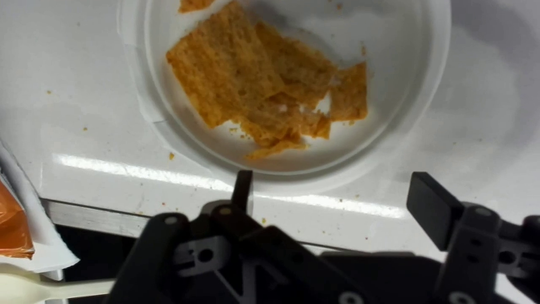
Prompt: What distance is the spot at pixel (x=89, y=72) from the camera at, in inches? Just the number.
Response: 6.8

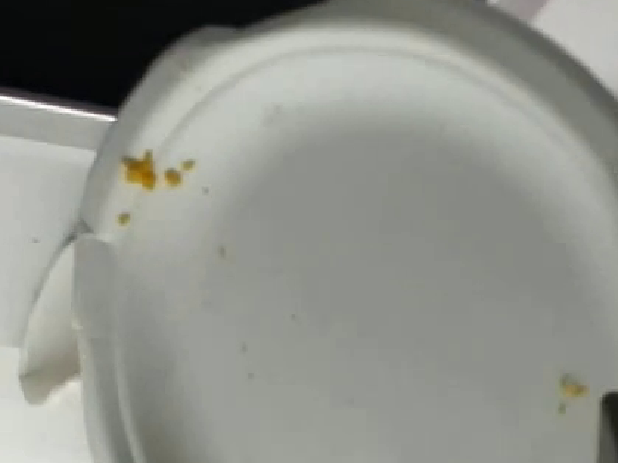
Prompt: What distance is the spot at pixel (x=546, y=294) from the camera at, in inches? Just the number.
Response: 7.0

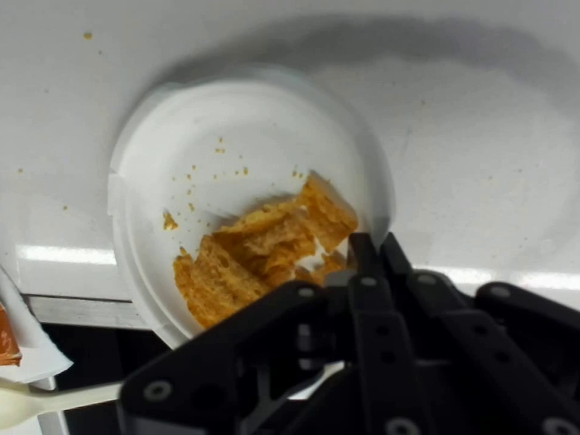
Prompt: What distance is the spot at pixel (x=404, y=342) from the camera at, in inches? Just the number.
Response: 3.7

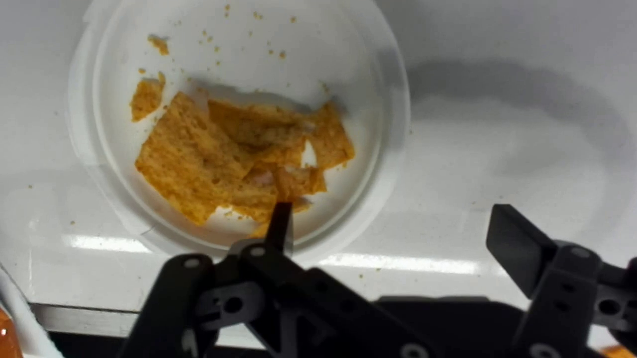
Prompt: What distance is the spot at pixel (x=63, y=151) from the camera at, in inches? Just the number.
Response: 7.3

